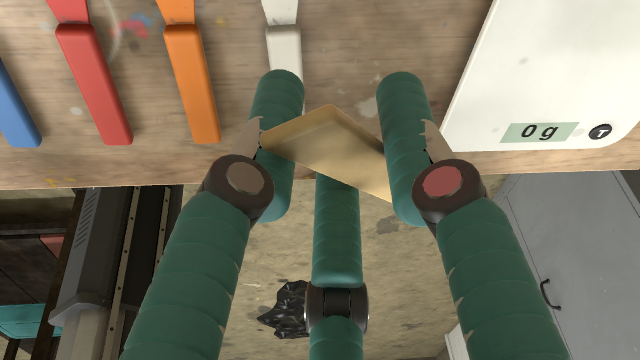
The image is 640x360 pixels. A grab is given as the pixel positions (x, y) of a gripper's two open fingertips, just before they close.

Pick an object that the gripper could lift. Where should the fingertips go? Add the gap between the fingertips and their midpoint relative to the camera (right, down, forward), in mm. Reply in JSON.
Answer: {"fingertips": [[163, 84], [227, 81]], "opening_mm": 44, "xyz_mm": [-88, -69, 316]}

